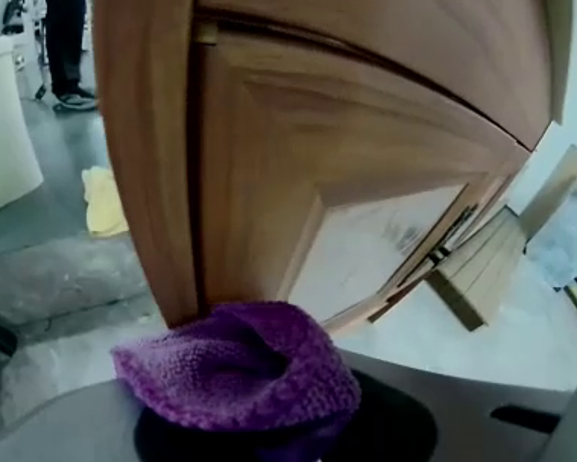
Figure out the depth difference between point [129, 287] and the closer yellow rag near [104, 204]
Tell me briefly.
Answer:
16.0 cm more distance.
Could you estimate how far point [79, 249] is from the camera? Tell me briefly.
Answer:
Estimated at 40.7 cm.
Give me the direct distance from point [477, 269] to the yellow rag near [104, 204]. Tell me briefly.
Answer:
They're about 149.1 cm apart.
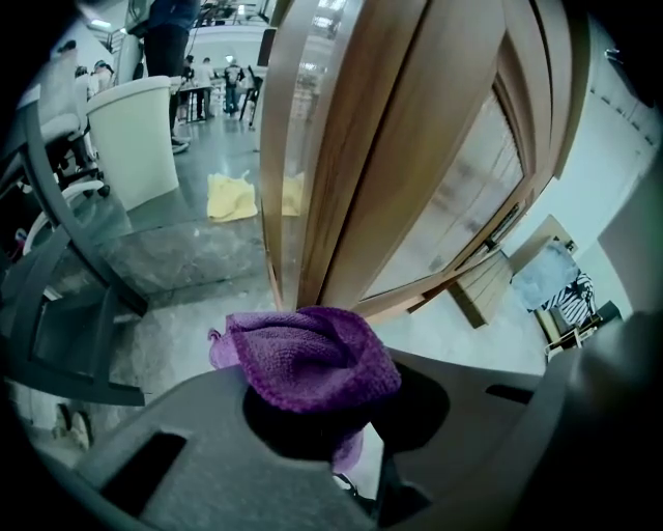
Figure out the depth difference between point [470, 318] and the closer point [409, 292]
Tell me briefly.
Answer:
54.7 cm more distance.
Could you estimate how far point [238, 295] is from the camera? Tell me briefly.
Answer:
Estimated at 54.7 cm.
Give me the direct distance from point [238, 295] to point [233, 298]. Tell me briefly.
Answer:
They're about 2.3 cm apart.
